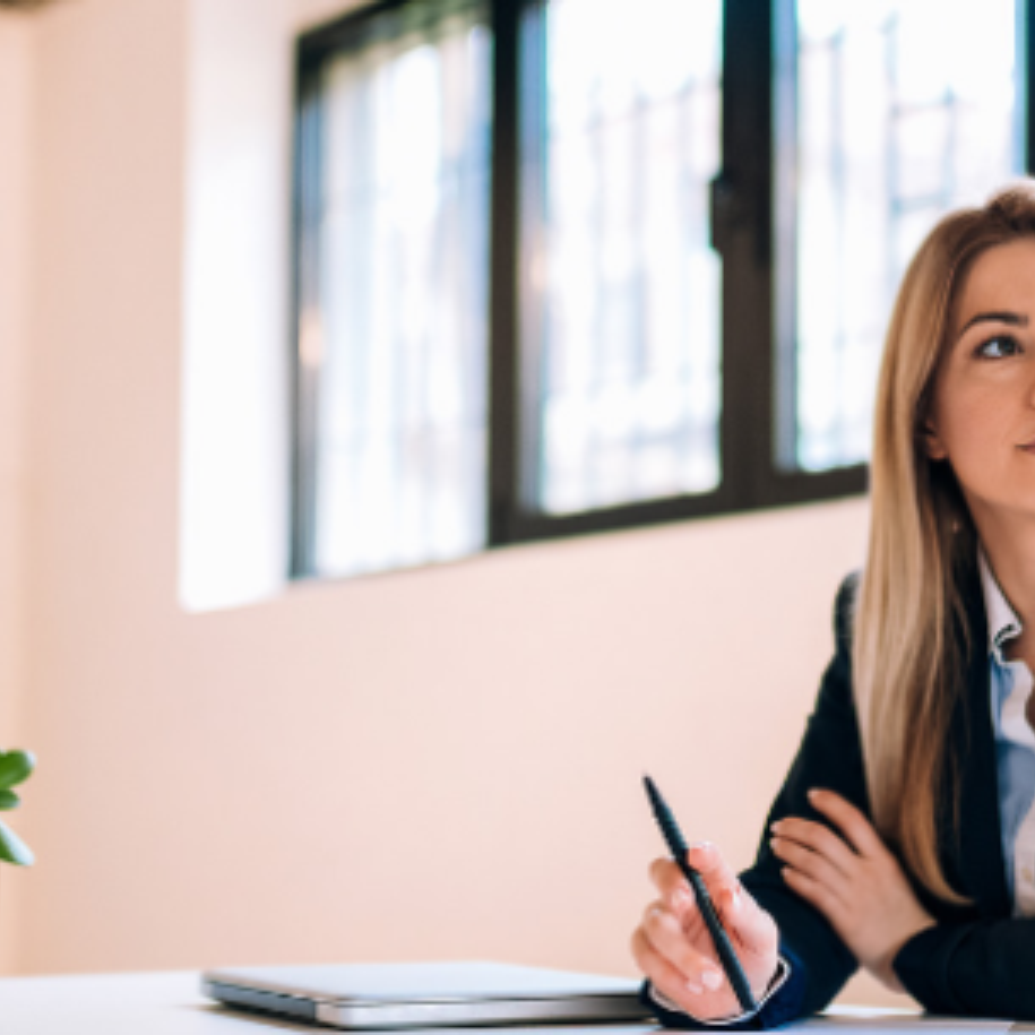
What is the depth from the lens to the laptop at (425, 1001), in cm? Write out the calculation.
Opposite edges: (205, 995), (639, 986)
Actual size parallel to the image plane ~ 25.4 cm
Size in the image = sqrt((639 - 205)**2 + (995 - 986)**2) = 434 px
Focal length ~ 2020 px
Depth = focal length * actual size / size in the image = 2020 * 25.4 / 434 = 118.2 cm
